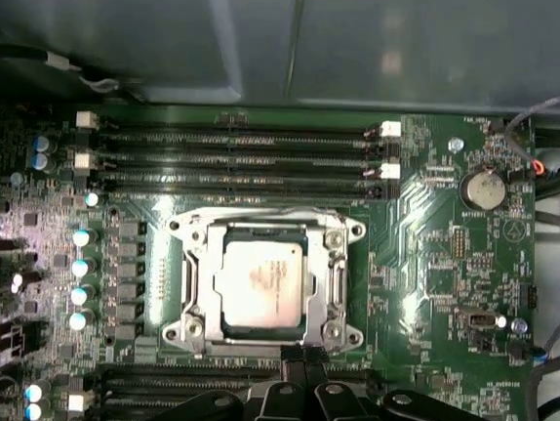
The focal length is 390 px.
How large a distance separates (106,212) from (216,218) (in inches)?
2.25

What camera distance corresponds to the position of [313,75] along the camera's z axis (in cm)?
16.4

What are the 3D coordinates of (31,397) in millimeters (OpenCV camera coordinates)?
(-122, 91, 186)

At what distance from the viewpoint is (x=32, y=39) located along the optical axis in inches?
5.69

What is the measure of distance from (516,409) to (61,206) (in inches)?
10.25

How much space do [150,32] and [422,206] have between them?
5.95 inches

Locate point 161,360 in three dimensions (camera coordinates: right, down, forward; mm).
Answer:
(-61, 77, 197)

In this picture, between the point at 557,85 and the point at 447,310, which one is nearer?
the point at 557,85

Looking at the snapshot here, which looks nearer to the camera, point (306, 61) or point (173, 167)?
point (306, 61)

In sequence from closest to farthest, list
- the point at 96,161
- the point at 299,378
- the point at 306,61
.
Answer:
the point at 299,378 → the point at 306,61 → the point at 96,161

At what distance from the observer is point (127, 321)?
195mm

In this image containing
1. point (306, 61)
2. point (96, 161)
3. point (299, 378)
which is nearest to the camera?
point (299, 378)

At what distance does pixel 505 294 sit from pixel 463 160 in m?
0.074

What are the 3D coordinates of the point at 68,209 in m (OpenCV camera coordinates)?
(-0.109, -0.001, 0.198)

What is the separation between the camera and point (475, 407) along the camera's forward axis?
0.200 metres

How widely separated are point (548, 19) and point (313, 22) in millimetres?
71

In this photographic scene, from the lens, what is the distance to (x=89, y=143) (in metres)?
0.182

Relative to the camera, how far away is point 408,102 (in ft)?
0.636

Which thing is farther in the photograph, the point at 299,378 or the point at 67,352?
the point at 67,352

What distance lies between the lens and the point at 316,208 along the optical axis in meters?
0.199

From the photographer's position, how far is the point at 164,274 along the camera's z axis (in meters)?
0.198

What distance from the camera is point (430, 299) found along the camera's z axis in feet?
0.660

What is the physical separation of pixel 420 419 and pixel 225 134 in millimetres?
152
